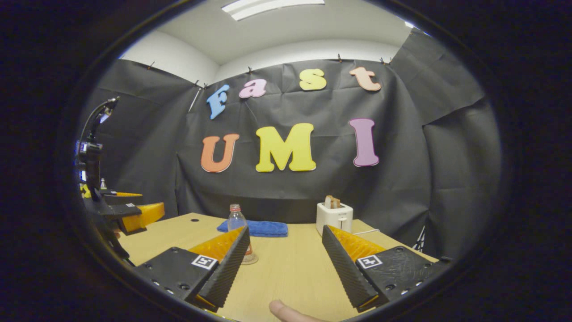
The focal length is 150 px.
The depth at the point at (205, 73) is 1582mm.
As the crow flies, the point at (205, 73) to the point at (367, 131) is 2427mm.
The distance from the camera to the point at (204, 212) comes out to 892mm.
Depth-wise, the point at (229, 139) exceeds the point at (367, 131) by 281mm.
From the lens, the point at (266, 163) is about 847mm away.
